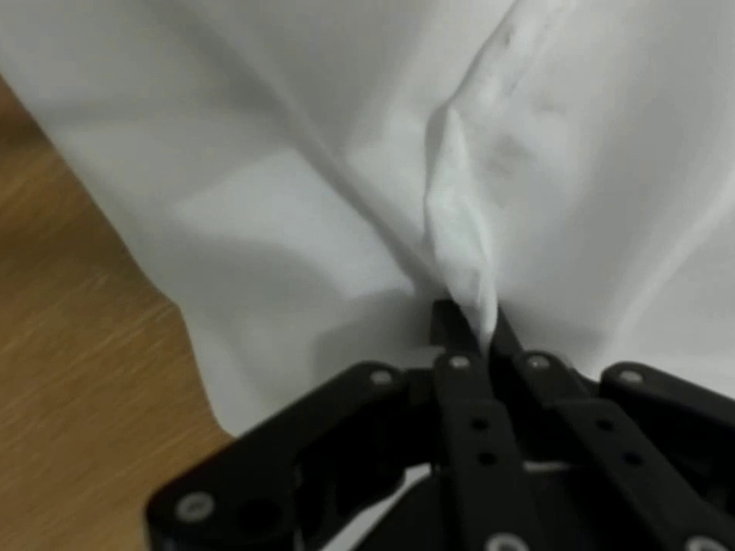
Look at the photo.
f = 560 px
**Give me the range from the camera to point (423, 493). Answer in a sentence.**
Looking through the camera, point (423, 493) is about 9.0 cm away.

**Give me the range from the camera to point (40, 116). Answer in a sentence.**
Looking through the camera, point (40, 116) is about 16.1 cm away.

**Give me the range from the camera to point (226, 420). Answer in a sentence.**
Looking through the camera, point (226, 420) is about 19.7 cm away.

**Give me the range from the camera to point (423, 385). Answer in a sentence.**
Looking through the camera, point (423, 385) is about 12.8 cm away.

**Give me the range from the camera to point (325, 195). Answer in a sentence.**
Looking through the camera, point (325, 195) is about 16.3 cm away.

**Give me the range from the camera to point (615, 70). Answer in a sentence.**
Looking through the camera, point (615, 70) is about 15.2 cm away.

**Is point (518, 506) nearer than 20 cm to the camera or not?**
yes

